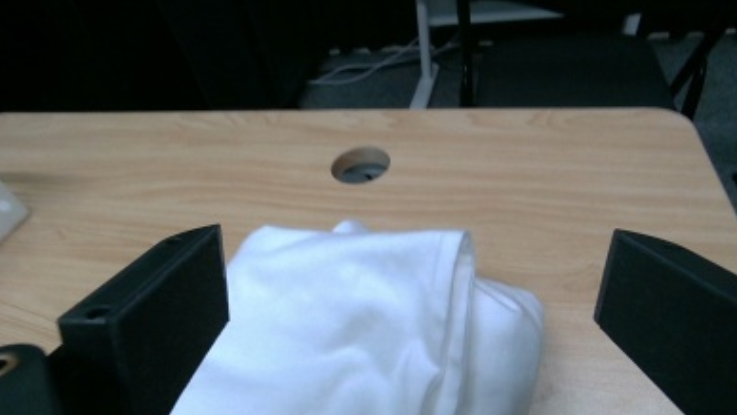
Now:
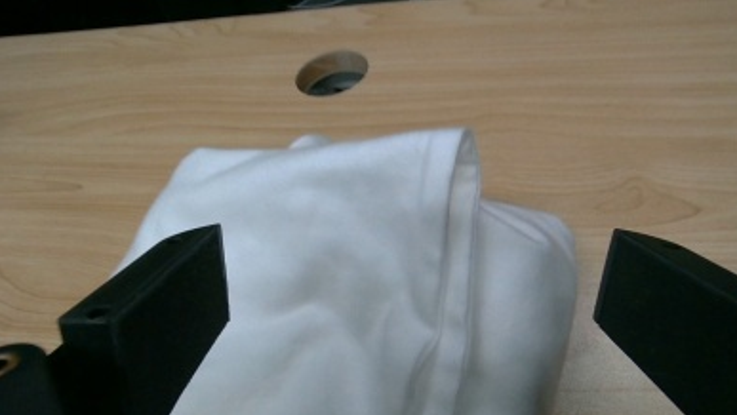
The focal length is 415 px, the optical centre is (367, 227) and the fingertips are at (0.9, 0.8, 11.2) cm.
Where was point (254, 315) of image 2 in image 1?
[308, 354]
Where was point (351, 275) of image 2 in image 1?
[382, 327]
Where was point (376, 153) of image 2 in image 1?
[403, 243]
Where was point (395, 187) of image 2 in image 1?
[415, 267]
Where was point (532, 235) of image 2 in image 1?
[510, 305]
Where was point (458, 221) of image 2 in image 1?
[458, 294]
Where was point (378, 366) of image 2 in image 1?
[399, 393]
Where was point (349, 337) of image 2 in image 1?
[378, 372]
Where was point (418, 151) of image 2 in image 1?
[432, 243]
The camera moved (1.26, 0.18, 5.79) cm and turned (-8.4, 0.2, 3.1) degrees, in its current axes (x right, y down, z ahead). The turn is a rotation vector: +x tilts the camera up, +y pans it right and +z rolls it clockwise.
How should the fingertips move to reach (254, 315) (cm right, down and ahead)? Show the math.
Same point in image 1: (308, 354)
Lens distortion: small
With the camera's turn undone = (308, 354) rotated by (8.4, -0.2, -3.1) degrees = (314, 293)
Parallax in x = 314 - 254 = 60 px
Pixels from centre = 314 - 367 = -53 px
Depth = (focal length × move right - pixels from centre × move ahead) / parallax = (415 × 1.26 - (-53) × 5.79) / 60 = (522.9 - (-306.87)) / 60 = 829.77 / 60 = 13.8 cm
Right of the camera = (x - centre x) × depth / focal length = (254 - 367) × 13.8 / 415 = -3.8 cm
Down from the camera = (y - centre y) × depth / focal length = (315 - 227) × 13.8 / 415 = 2.9 cm
Offset = (right, down, depth) - fingertips = (-3.8, 2.9, 13.8) - (0.9, 0.8, 11.2) = (-4.7, 2.1, 2.6) cm
Between the fingers? no
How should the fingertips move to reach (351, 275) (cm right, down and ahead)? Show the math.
Same point in image 1: (382, 327)
Lens distortion: small
With the camera's turn undone = (382, 327) rotated by (8.4, -0.2, -3.1) degrees = (384, 264)
Parallax in x = 384 - 351 = 33 px
Pixels from centre = 384 - 367 = 17 px
Depth = (focal length × move right - pixels from centre × move ahead) / parallax = (415 × 1.26 - 17 × 5.79) / 33 = (522.9 - 98.43) / 33 = 424.47 / 33 = 12.9 cm
Right of the camera = (x - centre x) × depth / focal length = (351 - 367) × 12.9 / 415 = -0.5 cm
Down from the camera = (y - centre y) × depth / focal length = (275 - 227) × 12.9 / 415 = 1.5 cm
Offset = (right, down, depth) - fingertips = (-0.5, 1.5, 12.9) - (0.9, 0.8, 11.2) = (-1.4, 0.7, 1.7) cm
Between the fingers? maybe
